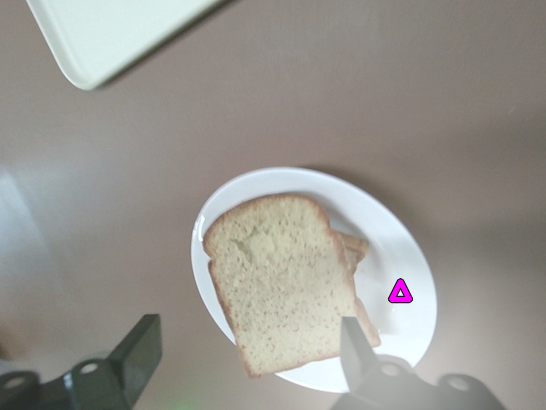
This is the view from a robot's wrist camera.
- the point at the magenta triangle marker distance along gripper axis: 9.2 cm
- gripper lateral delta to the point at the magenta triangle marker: Right 11.0 cm
